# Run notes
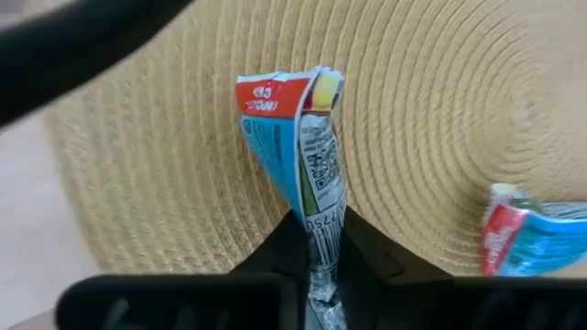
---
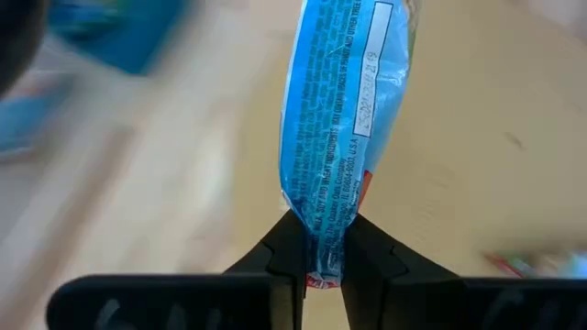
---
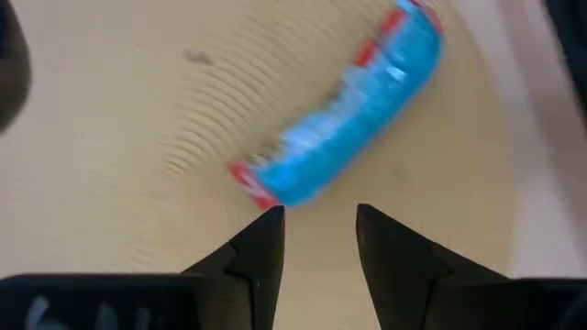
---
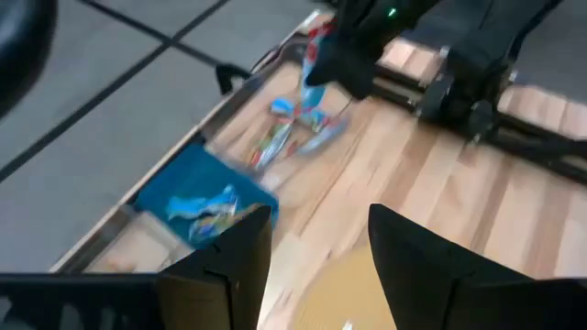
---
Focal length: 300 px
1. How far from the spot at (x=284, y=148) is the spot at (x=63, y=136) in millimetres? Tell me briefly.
Around 1740 millimeters, point to point.
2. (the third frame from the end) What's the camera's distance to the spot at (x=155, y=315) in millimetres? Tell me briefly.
Depth: 36 millimeters.
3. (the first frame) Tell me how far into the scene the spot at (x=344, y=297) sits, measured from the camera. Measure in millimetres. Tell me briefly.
Estimated at 84 millimeters.
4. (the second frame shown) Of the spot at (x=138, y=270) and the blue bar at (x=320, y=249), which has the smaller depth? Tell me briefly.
The blue bar at (x=320, y=249), I think.
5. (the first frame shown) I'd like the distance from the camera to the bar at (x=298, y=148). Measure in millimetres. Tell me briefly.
Estimated at 77 millimeters.
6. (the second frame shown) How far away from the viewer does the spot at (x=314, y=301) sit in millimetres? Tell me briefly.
Roughly 254 millimeters from the viewpoint.
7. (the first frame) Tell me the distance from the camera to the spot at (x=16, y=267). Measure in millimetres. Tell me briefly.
100 millimeters, roughly.
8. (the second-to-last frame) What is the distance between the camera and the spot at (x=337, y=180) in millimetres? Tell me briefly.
The spot at (x=337, y=180) sits about 154 millimeters away.
